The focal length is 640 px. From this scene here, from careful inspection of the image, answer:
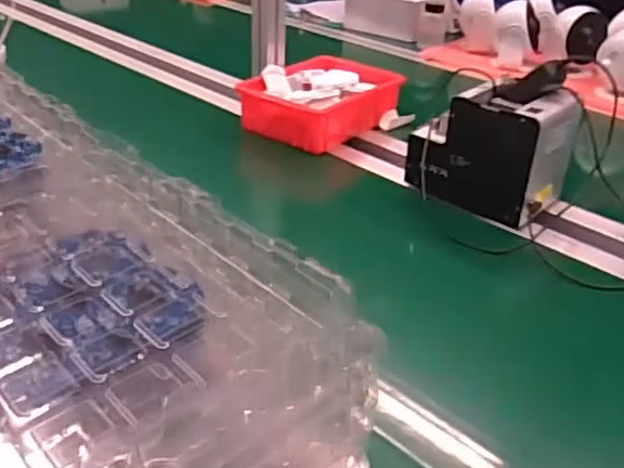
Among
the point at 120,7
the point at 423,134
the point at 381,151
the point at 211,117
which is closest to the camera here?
the point at 423,134

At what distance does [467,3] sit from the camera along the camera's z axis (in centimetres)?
149.7

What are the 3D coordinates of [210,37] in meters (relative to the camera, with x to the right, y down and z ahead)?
(-0.348, -0.676, 2.207)

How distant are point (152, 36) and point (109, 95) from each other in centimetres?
128.4

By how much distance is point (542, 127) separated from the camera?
0.734 metres

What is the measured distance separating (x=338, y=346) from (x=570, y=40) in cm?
119.2

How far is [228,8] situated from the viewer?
2091 mm

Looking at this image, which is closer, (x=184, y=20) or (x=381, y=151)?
(x=381, y=151)

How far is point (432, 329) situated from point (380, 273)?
123 mm

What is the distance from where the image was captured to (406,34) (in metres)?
1.563

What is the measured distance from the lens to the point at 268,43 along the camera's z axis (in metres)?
1.069

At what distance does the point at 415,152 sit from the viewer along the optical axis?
0.853 meters

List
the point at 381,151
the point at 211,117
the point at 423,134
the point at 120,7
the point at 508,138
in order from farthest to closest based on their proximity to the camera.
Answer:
the point at 120,7, the point at 211,117, the point at 381,151, the point at 423,134, the point at 508,138

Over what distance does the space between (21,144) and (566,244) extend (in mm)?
615

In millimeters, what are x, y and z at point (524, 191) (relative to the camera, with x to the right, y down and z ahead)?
(256, -51, 771)

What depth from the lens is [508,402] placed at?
98.4cm

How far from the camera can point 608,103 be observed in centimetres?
122.0

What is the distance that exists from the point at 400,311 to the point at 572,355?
27.2 cm

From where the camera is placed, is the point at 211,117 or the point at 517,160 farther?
the point at 211,117

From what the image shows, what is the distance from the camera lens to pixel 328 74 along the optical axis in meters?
1.080

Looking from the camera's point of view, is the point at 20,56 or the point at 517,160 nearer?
the point at 517,160

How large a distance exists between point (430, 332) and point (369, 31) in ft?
3.029

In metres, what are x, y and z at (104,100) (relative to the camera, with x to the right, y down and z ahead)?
(-0.412, -0.266, 1.275)
